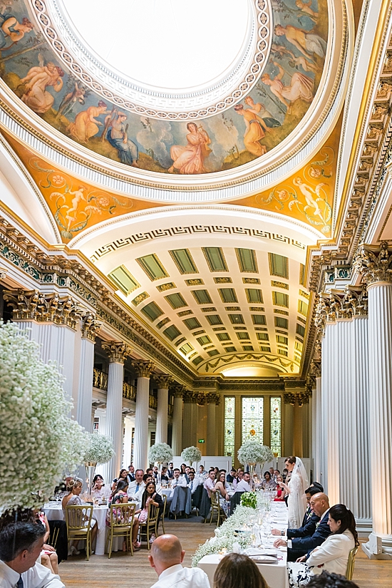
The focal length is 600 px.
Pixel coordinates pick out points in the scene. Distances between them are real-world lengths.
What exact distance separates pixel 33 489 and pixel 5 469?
248 mm

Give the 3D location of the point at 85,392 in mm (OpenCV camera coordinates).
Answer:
(-2911, 2584, 15812)

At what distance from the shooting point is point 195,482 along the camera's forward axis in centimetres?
1961

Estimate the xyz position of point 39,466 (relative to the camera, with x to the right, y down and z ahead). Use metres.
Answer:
(-0.84, 0.92, 3.22)

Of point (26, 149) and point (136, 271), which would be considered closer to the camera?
point (26, 149)

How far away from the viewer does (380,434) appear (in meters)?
9.82

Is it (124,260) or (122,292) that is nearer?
(124,260)

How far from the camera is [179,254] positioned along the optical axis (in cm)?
1939

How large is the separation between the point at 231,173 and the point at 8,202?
5.20 m

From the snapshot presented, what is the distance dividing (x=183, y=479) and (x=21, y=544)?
52.4 feet

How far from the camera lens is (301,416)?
36344 millimetres

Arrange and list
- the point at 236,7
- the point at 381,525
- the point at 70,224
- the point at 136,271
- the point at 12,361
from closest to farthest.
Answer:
the point at 12,361 < the point at 381,525 < the point at 236,7 < the point at 70,224 < the point at 136,271

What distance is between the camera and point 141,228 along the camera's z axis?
15578 millimetres

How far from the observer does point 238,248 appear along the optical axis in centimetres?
1845

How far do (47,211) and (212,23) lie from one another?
574 centimetres

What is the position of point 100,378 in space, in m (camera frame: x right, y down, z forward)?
(-3.47, 3.07, 21.81)

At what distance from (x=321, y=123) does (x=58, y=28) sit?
5514 millimetres

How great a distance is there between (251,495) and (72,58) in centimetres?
921

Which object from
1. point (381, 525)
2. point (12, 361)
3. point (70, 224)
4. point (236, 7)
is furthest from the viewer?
point (70, 224)

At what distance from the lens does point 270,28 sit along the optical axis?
11031 mm

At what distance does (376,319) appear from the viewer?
10227mm

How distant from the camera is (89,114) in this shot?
1354cm
